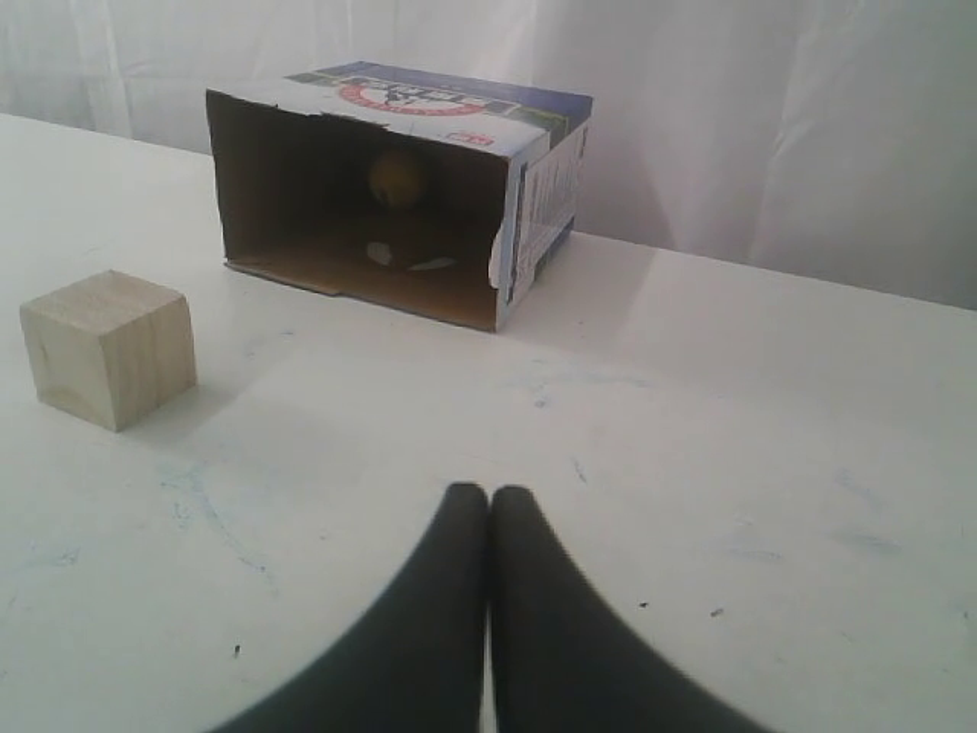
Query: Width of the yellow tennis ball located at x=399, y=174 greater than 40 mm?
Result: Yes.
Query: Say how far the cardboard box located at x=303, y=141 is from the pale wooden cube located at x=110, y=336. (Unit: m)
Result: 0.320 m or so.
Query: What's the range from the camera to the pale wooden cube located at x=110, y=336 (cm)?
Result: The camera is 40.2 cm from the pale wooden cube located at x=110, y=336.
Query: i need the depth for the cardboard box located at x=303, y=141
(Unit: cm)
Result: The cardboard box located at x=303, y=141 sits about 66.9 cm away.
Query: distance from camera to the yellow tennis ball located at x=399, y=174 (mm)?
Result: It's about 725 mm away.
